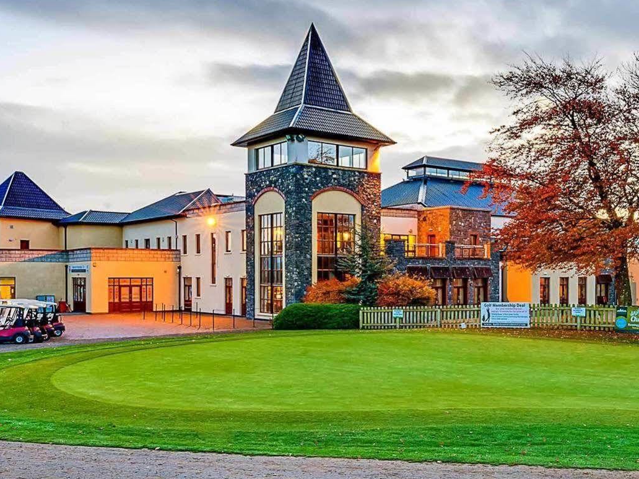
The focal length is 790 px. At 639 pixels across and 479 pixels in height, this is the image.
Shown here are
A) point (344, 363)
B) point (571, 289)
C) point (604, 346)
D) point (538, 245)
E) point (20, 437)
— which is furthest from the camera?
point (571, 289)

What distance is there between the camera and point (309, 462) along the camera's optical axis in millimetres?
12072

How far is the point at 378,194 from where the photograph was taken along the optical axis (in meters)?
48.4

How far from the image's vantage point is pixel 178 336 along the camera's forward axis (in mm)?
34436

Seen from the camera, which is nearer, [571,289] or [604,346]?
[604,346]

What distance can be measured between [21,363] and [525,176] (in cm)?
2362

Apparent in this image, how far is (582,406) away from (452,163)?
4537cm

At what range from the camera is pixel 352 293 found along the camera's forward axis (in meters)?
42.0

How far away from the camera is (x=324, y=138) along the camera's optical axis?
152 ft

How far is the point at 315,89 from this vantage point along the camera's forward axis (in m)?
47.2

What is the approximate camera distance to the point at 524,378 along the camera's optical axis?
20871mm

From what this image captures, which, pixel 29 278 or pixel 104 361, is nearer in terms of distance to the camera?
pixel 104 361

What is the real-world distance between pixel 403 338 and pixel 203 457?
19.4 m

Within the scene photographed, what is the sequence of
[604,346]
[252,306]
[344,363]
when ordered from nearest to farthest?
[344,363] < [604,346] < [252,306]

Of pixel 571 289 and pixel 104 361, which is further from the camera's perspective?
pixel 571 289

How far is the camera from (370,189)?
4788cm

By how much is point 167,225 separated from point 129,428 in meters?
46.1

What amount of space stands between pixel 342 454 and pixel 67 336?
28.5m

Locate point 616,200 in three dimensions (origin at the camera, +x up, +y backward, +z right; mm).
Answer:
(1866, -36918, 14051)

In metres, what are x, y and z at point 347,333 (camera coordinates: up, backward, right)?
(-3.91, -33.63, 1.20)

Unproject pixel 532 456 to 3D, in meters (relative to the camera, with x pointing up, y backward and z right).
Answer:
(-3.37, -12.48, 3.32)

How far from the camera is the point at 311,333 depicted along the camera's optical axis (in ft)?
111

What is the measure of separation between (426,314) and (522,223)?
6.39m
